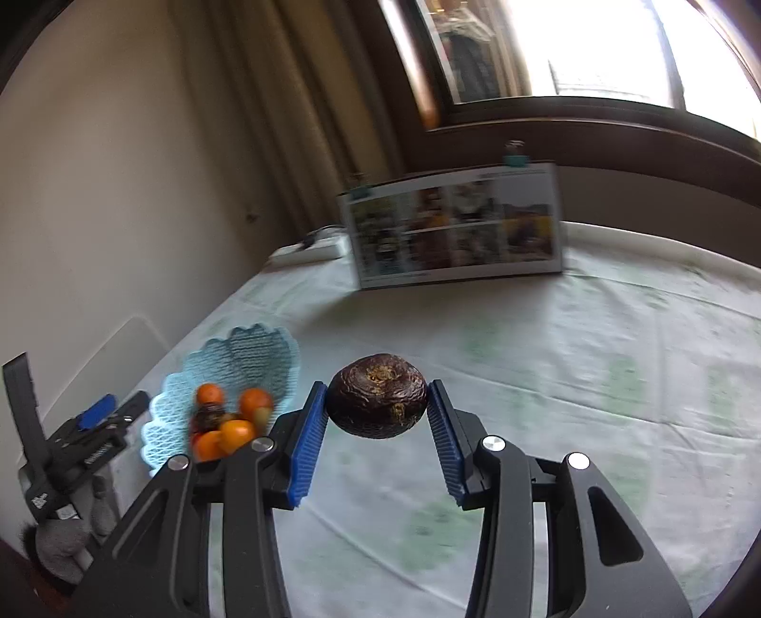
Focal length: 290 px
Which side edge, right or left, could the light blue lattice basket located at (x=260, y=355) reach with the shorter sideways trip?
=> Left.
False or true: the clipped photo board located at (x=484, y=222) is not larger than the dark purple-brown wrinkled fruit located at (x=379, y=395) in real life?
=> False.
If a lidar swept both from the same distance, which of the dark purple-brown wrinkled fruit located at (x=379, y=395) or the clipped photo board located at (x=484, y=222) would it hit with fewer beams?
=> The dark purple-brown wrinkled fruit.
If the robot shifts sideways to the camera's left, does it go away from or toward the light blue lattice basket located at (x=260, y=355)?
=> Toward.
